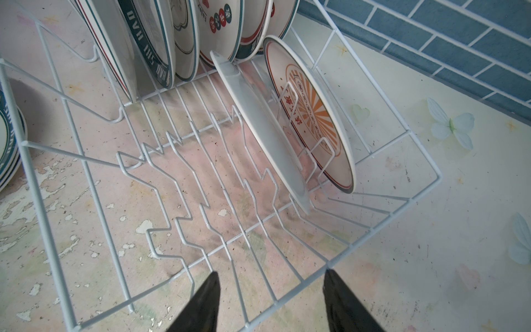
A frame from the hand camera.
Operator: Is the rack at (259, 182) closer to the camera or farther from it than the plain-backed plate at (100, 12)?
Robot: Farther
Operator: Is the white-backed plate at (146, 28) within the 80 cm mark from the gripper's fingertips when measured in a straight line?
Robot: Yes
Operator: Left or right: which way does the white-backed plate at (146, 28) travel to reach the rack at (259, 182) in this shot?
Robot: Right
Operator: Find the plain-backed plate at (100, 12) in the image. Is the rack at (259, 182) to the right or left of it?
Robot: Right
